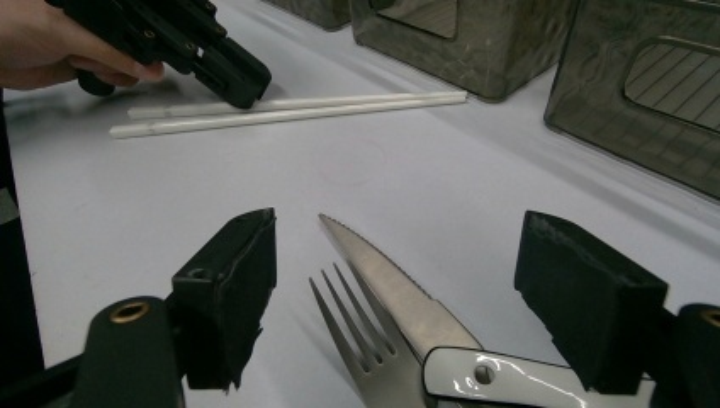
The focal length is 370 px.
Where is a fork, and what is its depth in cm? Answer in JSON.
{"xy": [382, 368], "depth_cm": 13.3}
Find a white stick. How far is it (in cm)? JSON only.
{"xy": [158, 128], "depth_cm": 25.9}
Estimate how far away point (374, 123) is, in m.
0.236
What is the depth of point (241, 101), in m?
0.247
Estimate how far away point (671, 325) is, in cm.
6.3
